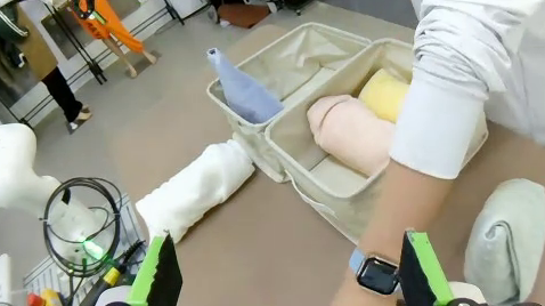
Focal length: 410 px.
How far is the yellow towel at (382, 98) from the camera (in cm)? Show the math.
True size ≈ 6.8 cm
Endpoints: (374, 112), (396, 78)
Apparent size = √((396 − 374)² + (112 − 78)²) = 40 px
Depth = focal length × true size / apparent size = 410 × 6.8 / 40 = 69.7 cm
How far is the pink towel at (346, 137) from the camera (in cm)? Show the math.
True size ≈ 9.6 cm
Endpoints: (334, 157), (367, 107)
Apparent size = √((367 − 334)² + (157 − 107)²) = 60 px
Depth = focal length × true size / apparent size = 410 × 9.6 / 60 = 65.6 cm
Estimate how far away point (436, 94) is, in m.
0.387
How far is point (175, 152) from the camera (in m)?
0.939
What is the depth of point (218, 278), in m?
0.636
